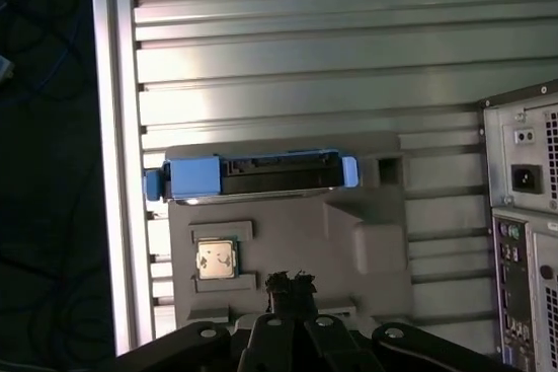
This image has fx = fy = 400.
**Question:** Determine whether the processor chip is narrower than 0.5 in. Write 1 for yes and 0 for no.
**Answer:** 0

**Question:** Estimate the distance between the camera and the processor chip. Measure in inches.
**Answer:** Estimated at 13.8 in.

